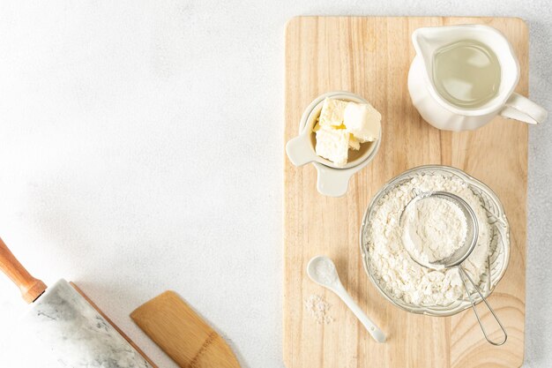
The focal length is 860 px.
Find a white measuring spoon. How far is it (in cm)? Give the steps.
Location: (334, 284)
Edges: (312, 259), (384, 341)
Apparent span = sqrt((384 - 312)^2 + (341 - 259)^2) = 109 px
Physical span ≈ 11.8 cm
Distance = focal length * physical span / apparent span = 860 * 11.8 / 109 = 93.1 cm
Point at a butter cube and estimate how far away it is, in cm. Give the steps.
Location: (362, 121)
Edges: (347, 104), (376, 138)
Apparent span = sqrt((376 - 347)^2 + (138 - 104)^2) = 45 px
Physical span ≈ 4.5 cm
Distance = focal length * physical span / apparent span = 860 * 4.5 / 45 = 86.0 cm
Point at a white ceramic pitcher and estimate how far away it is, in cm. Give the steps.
Location: (458, 113)
Edges: (415, 56), (546, 116)
Apparent span = sqrt((546 - 415)^2 + (116 - 56)^2) = 144 px
Physical span ≈ 14.5 cm
Distance = focal length * physical span / apparent span = 860 * 14.5 / 144 = 86.6 cm
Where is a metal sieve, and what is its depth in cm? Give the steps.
Location: (458, 253)
Edges: (429, 191), (498, 345)
Apparent span = sqrt((498 - 429)^2 + (345 - 191)^2) = 169 px
Physical span ≈ 17.2 cm
Distance = focal length * physical span / apparent span = 860 * 17.2 / 169 = 87.5 cm
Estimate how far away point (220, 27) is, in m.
0.99
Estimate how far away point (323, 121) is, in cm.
87.4
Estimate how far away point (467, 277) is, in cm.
89.0
